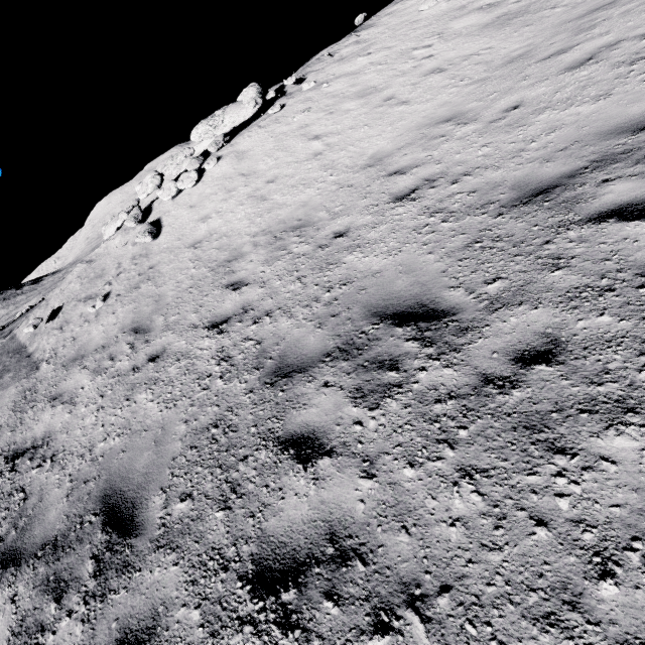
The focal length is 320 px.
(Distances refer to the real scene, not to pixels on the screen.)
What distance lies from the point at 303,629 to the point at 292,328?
3.38m

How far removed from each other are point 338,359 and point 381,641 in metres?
2.49

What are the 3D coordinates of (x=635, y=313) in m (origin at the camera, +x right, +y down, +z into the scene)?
(2.54, -0.07, 2.62)

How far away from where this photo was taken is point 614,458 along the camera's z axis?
2.07 m

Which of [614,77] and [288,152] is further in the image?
[288,152]

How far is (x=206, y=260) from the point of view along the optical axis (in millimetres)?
7969

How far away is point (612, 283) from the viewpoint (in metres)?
2.90

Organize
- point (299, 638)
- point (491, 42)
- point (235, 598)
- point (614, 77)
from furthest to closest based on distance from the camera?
point (491, 42), point (614, 77), point (235, 598), point (299, 638)

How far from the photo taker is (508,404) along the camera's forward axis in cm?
262

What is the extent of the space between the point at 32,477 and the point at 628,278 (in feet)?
26.5

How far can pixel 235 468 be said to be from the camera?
3.45 meters

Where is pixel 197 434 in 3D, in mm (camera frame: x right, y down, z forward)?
(-1599, 1432, 4109)

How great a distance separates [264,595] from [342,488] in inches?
37.1

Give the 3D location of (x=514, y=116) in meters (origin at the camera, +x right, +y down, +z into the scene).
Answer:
(3.56, -3.82, 5.98)

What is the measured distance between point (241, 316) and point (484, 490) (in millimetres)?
4426

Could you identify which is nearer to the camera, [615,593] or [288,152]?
[615,593]

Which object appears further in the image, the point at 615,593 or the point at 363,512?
the point at 363,512

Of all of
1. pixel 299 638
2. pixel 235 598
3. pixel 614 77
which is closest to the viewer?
pixel 299 638

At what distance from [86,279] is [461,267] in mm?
11509

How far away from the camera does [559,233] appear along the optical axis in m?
3.63

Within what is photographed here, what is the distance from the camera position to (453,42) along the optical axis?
956 cm

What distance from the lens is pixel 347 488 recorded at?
2750 millimetres

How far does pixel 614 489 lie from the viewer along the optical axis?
6.48 ft
